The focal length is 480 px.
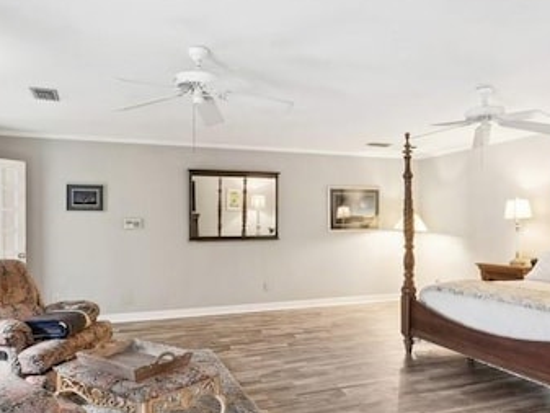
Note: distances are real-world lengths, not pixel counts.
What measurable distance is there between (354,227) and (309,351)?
3090 millimetres

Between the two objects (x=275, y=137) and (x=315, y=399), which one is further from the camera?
(x=275, y=137)

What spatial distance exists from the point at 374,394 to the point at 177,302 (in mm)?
3585

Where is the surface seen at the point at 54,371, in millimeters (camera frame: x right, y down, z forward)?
(-1397, 1051, 3037)

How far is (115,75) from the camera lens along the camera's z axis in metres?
3.61

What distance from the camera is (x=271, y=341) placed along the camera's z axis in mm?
5079

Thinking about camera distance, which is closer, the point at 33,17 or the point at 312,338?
the point at 33,17

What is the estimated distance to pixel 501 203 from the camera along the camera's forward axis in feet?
20.7

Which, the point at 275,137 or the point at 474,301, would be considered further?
the point at 275,137

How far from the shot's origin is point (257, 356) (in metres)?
4.54

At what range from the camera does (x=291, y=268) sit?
277 inches

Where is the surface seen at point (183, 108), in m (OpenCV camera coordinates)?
(-0.86, -0.93, 4.60)

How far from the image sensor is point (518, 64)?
10.9 feet

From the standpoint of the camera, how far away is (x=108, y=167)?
244 inches

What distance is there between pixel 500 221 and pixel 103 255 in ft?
17.2

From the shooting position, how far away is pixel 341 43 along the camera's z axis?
9.67 feet

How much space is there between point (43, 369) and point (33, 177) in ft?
11.5

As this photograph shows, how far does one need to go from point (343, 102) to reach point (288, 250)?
123 inches

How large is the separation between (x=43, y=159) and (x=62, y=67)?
9.42ft

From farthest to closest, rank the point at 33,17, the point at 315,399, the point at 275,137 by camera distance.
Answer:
the point at 275,137 > the point at 315,399 > the point at 33,17

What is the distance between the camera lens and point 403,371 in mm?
4064

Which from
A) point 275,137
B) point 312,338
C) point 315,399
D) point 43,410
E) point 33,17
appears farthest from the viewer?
point 275,137

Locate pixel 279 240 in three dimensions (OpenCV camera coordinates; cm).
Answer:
(8, 51, 699)
